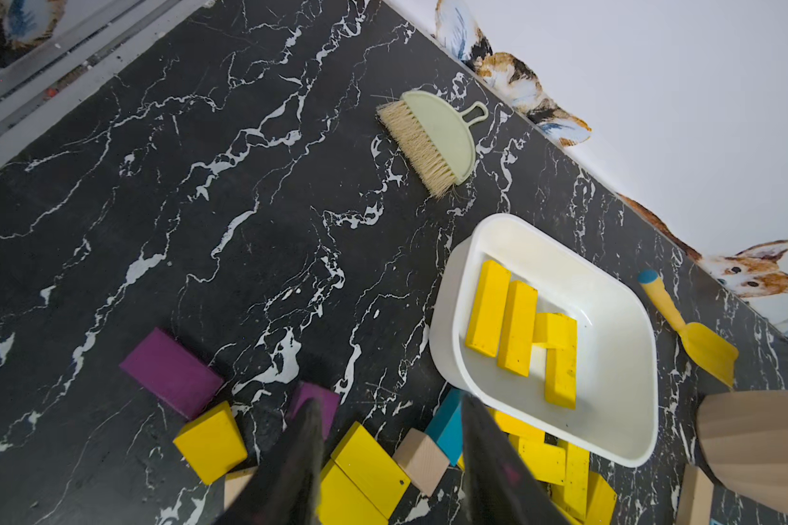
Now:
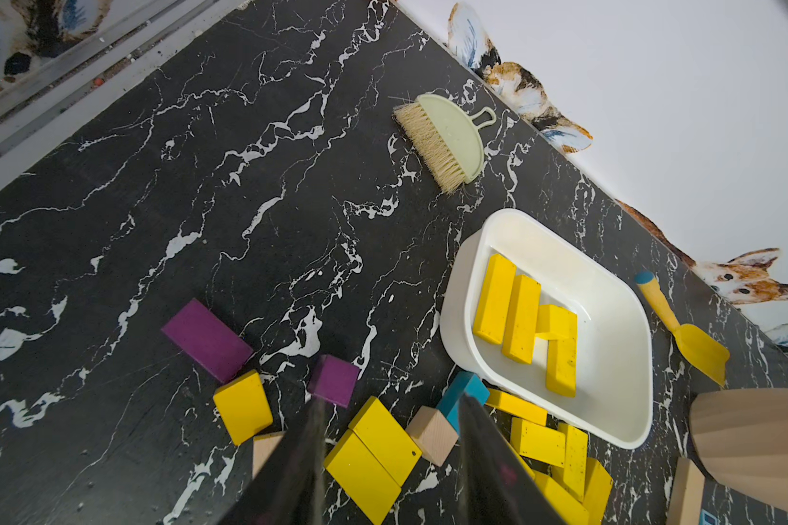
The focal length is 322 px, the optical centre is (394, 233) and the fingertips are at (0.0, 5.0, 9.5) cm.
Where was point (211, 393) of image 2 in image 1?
[178, 431]
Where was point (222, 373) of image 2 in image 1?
[189, 408]
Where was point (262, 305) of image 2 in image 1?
[234, 330]
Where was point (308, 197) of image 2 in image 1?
[284, 209]
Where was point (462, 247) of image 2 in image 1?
[453, 254]
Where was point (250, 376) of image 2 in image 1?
[221, 410]
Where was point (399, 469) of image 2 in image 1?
[386, 501]
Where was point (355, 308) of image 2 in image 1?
[337, 326]
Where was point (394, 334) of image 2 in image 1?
[379, 352]
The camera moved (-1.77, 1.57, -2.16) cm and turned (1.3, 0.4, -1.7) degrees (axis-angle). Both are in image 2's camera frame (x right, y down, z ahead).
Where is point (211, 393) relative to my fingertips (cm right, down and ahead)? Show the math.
Same point in image 1: (178, 431)
Lens distortion: small
With the camera's turn undone = (178, 431) rotated by (-1.3, -0.4, 1.7) degrees = (166, 436)
Disparity in x = 166 - 211 = -45 px
Pixels from centre = 166 - 394 = -228 px
Depth = (focal length * move right - pixels from centre * move ahead) / disparity = (322 * (-1.77) - (-228) * (-2.16)) / (-45) = (-569.94 - 492.48) / (-45) = -1062.42 / (-45) = 23.6 cm
Right of the camera ≈ -13.4 cm
Down from the camera ≈ 11.0 cm
From the fingertips = (right, down, depth) - fingertips = (-13.4, 11.0, 23.6) - (0.0, 5.0, 9.5) = (-13.4, 6.0, 14.1) cm
Between the fingers? no
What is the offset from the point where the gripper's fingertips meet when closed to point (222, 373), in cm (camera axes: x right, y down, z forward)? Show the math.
Same point in image 1: (189, 408)
Lens distortion: small
With the camera's turn undone = (189, 408) rotated by (-1.3, -0.4, 1.7) degrees = (178, 412)
Disparity in x = 178 - 222 = -44 px
Pixels from centre = 178 - 394 = -216 px
Depth = (focal length * move right - pixels from centre * move ahead) / disparity = (322 * (-1.77) - (-216) * (-2.16)) / (-44) = (-569.94 - 466.56) / (-44) = -1036.5 / (-44) = 23.6 cm
Right of the camera ≈ -12.6 cm
Down from the camera ≈ 9.7 cm
From the fingertips = (right, down, depth) - fingertips = (-12.6, 9.7, 23.6) - (0.0, 5.0, 9.5) = (-12.6, 4.7, 14.1) cm
Between the fingers? no
